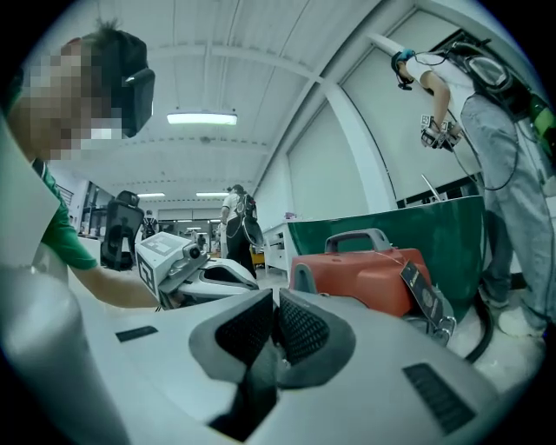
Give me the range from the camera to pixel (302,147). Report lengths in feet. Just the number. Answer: 7.4
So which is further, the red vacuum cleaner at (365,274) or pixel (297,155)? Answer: pixel (297,155)
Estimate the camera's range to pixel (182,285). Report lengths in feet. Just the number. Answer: 0.5
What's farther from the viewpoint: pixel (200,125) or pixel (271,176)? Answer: pixel (271,176)
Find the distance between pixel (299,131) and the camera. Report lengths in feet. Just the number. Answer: 7.2
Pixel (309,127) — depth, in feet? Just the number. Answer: 6.6
